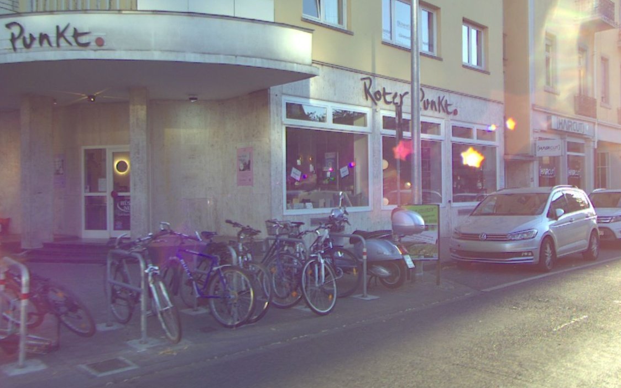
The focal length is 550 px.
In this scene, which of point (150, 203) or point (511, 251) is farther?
point (150, 203)

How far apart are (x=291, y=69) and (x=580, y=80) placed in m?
19.2

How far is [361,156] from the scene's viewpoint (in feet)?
48.4

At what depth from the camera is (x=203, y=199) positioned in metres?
13.0

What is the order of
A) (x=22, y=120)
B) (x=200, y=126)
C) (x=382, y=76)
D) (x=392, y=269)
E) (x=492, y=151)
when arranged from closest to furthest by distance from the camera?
1. (x=392, y=269)
2. (x=22, y=120)
3. (x=200, y=126)
4. (x=382, y=76)
5. (x=492, y=151)

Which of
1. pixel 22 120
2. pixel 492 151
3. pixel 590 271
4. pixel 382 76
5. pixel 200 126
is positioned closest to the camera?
pixel 590 271

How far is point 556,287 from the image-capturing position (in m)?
8.91

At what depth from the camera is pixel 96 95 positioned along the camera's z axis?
12091 millimetres

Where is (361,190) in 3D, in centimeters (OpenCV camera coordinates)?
(131, -9, 1476)

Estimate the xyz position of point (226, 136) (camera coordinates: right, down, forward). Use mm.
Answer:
(-2010, -1308, 12932)

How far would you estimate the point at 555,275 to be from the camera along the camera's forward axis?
1013 centimetres

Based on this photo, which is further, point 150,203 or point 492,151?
point 492,151

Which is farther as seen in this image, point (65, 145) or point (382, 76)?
point (382, 76)

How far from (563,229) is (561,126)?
44.5 ft

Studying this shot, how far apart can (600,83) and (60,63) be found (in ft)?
82.4

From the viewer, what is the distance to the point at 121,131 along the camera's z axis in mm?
12833

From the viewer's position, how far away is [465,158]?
818 inches

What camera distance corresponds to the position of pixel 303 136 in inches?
806

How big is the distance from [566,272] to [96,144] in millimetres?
10396

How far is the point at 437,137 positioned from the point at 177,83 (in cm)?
862

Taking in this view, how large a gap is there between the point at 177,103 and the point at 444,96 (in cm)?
834

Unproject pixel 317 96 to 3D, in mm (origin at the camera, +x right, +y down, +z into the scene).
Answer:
(138, -2212, 12971)

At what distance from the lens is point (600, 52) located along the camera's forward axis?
27048 millimetres
